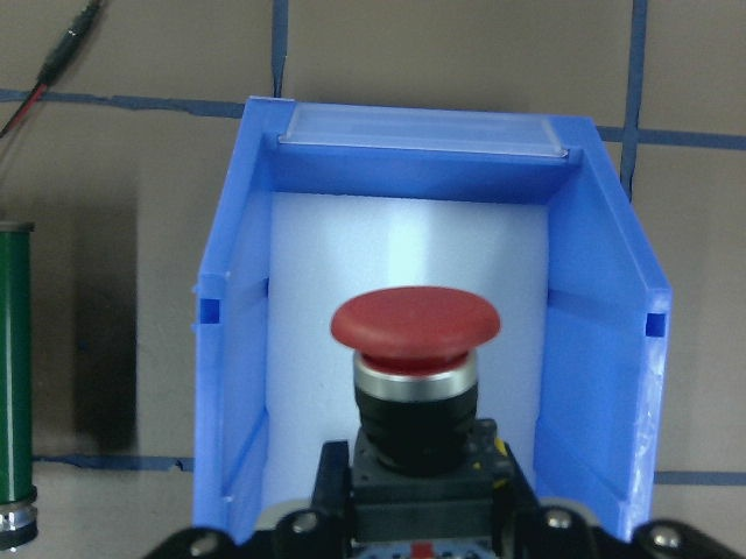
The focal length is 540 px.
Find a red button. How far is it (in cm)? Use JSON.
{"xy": [413, 331], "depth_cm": 12.7}
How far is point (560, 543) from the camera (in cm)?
10.4
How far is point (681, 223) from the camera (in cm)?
37.2
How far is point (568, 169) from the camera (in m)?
0.304
